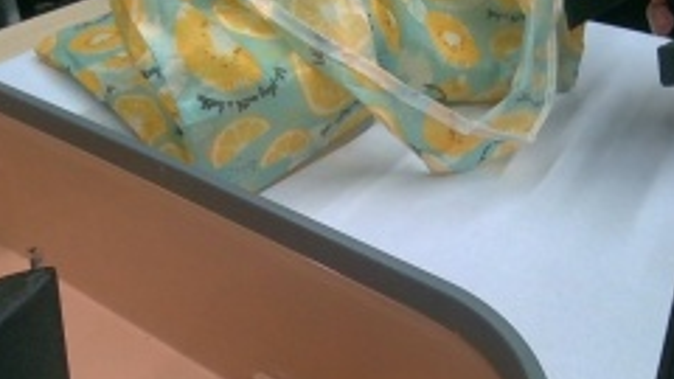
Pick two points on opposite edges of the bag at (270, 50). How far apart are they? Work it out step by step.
Real size: about 37.5 cm
Opposite edges: (37, 50), (579, 50)
Size in pixels = 579 - 37 = 542 px
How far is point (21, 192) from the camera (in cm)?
25.3
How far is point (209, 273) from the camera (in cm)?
21.2
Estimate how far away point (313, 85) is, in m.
0.317
